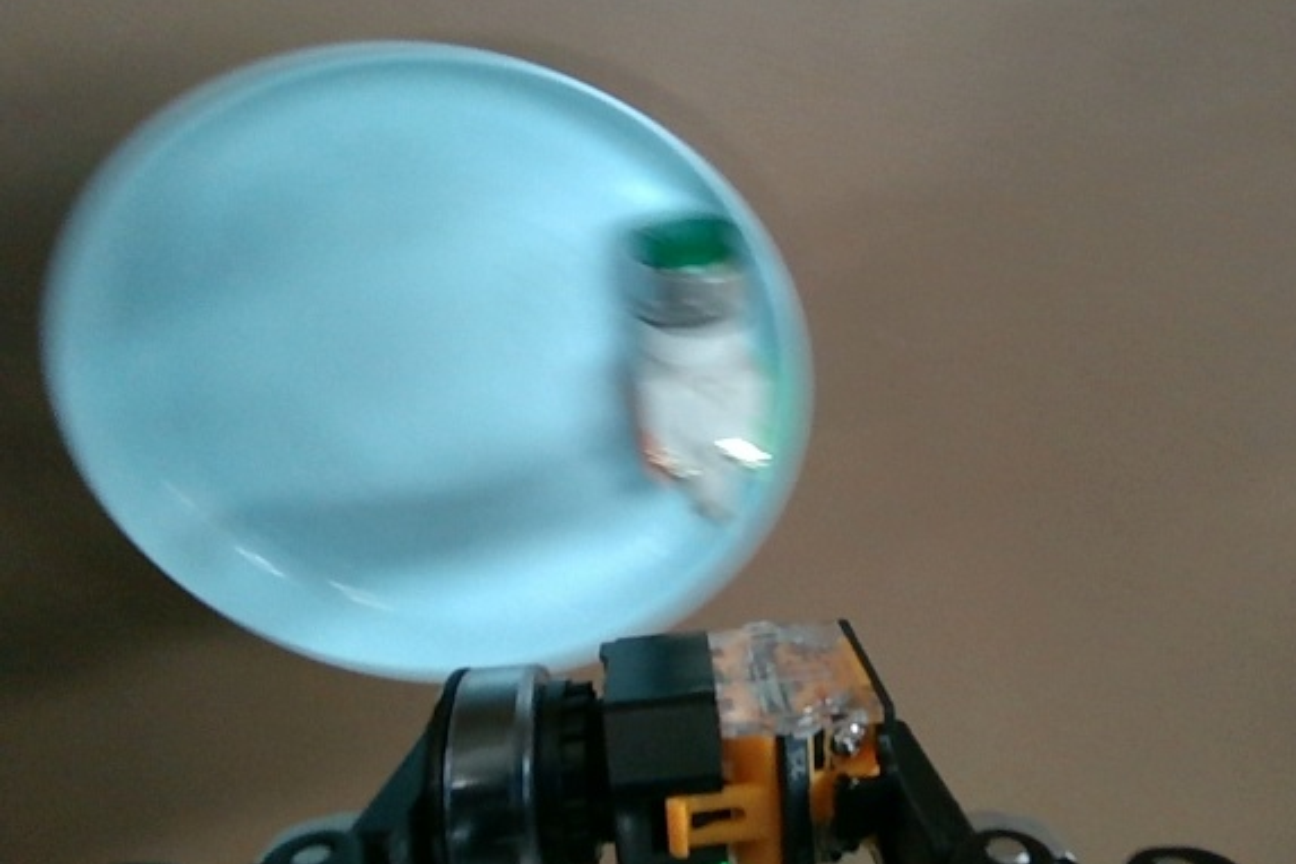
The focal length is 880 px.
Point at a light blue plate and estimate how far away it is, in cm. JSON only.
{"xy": [340, 342], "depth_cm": 22.7}
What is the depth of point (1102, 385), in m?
0.29
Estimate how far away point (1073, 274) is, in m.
0.27
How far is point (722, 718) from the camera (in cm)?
12.1
